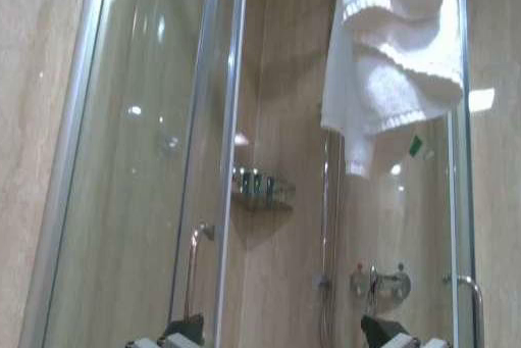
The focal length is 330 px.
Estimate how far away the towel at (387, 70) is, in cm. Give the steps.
Physical size ≈ 24.0 cm
Edges: (326, 70), (461, 70)
Size in the image = 461 - 326 = 135 px
Distance = focal length · physical size / size in the image = 330 · 24.0 / 135 = 58.7 cm
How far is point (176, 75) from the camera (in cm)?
68.2
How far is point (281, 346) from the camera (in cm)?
132.4
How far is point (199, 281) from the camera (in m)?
0.548
